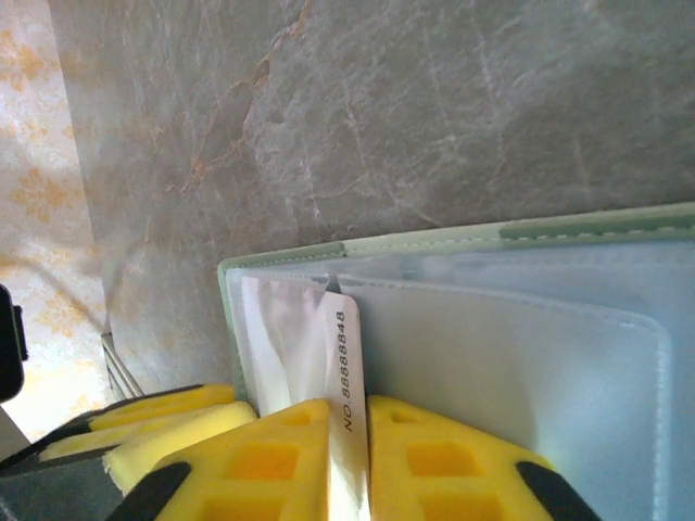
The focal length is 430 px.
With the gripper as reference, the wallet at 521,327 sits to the right.
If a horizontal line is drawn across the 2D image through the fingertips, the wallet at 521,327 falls above it.
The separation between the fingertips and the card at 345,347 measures 0.7 inches.
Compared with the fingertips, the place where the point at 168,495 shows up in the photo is lower.
